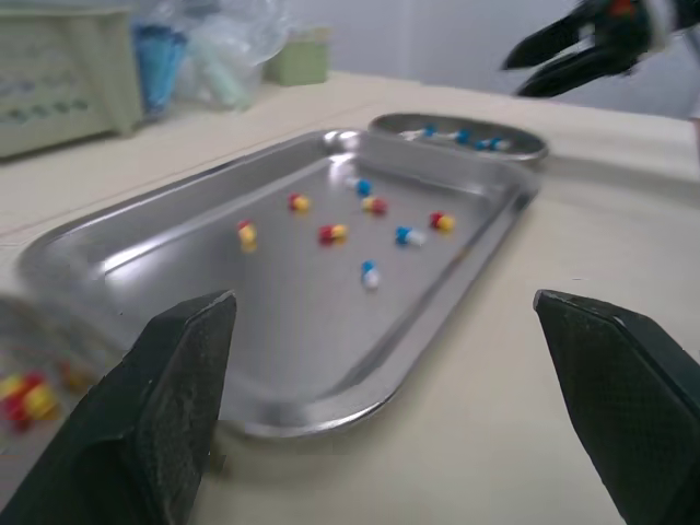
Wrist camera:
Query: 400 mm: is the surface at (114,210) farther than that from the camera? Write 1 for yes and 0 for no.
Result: 0
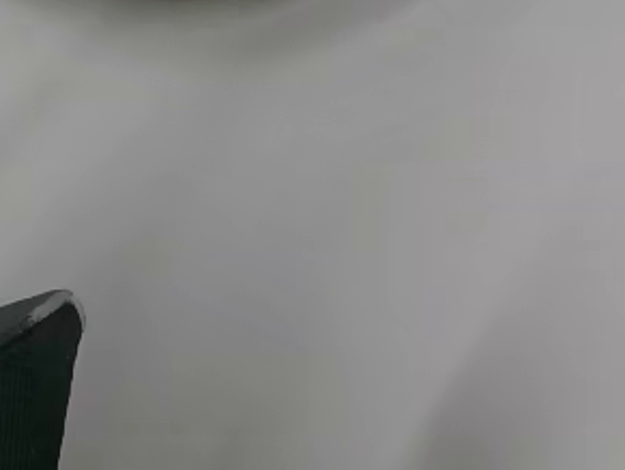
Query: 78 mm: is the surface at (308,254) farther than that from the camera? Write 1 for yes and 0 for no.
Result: 1
